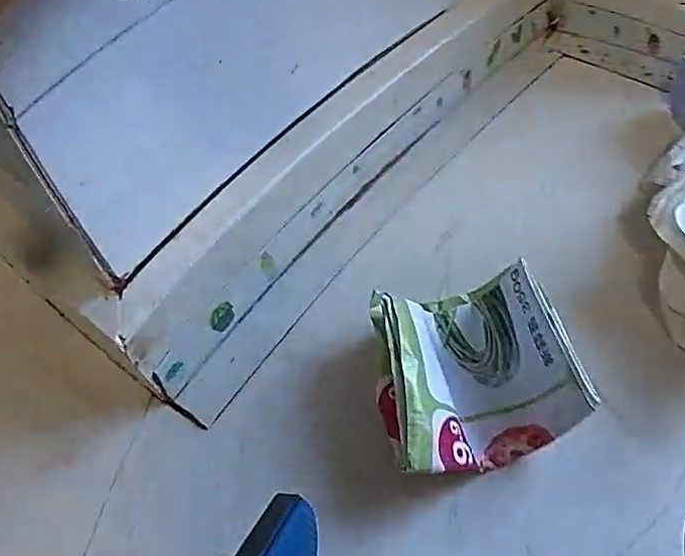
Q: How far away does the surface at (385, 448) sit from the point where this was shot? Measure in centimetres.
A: 18.5 cm
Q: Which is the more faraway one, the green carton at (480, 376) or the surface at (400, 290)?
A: the surface at (400, 290)
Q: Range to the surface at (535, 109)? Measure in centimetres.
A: 26.5 cm
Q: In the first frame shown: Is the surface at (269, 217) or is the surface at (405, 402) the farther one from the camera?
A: the surface at (269, 217)
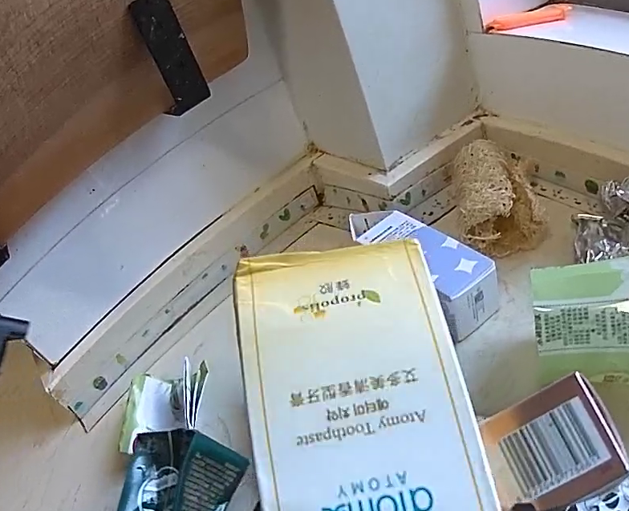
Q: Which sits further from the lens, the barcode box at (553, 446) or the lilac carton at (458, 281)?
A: the lilac carton
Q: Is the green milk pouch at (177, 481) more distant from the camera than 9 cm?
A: yes
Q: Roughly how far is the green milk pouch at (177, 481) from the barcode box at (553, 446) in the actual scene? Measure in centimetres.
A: 16.4 cm
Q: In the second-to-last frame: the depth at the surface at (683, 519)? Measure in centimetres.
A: 15.5 cm
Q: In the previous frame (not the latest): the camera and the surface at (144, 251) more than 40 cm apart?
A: no
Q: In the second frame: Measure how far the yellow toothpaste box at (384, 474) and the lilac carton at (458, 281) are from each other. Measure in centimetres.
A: 16.9 cm
